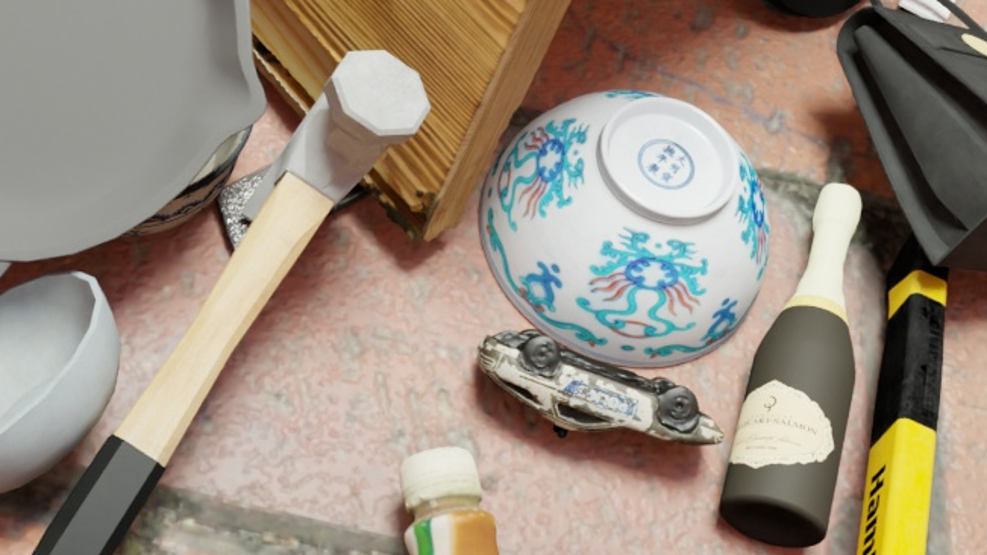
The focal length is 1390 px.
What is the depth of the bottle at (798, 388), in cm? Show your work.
Endpoints: (837, 183), (769, 544)
Actual size ≈ 17.1 cm
Size in the image = √((837 − 769)² + (544 − 183)²) = 367 px
Depth = focal length × actual size / size in the image = 1390 × 17.1 / 367 = 64.8 cm
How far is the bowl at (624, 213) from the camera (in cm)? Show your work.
Endpoints: (478, 229), (770, 229)
Actual size ≈ 13.8 cm
Size in the image = 770 − 478 = 292 px
Depth = focal length × actual size / size in the image = 1390 × 13.8 / 292 = 65.7 cm
